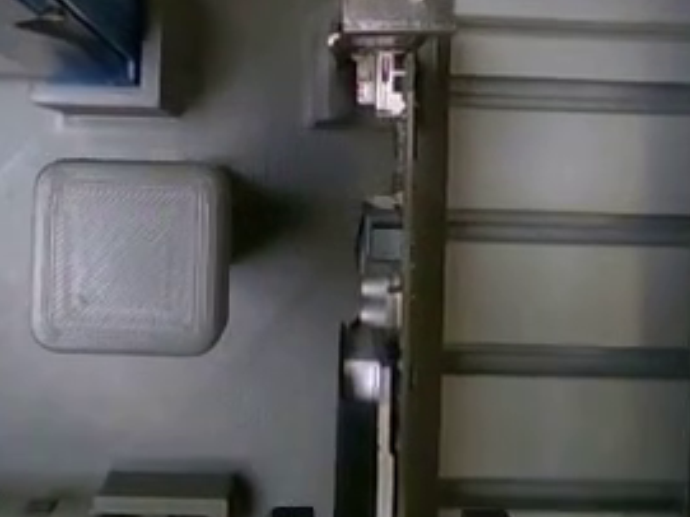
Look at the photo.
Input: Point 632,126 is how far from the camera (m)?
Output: It's about 0.300 meters away.
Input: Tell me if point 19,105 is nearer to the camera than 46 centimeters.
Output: Yes.
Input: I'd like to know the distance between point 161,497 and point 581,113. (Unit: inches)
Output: roughly 6.4 inches
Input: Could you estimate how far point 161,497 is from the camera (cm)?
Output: Point 161,497 sits about 27.2 centimeters away.
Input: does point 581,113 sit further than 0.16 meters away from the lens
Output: Yes.
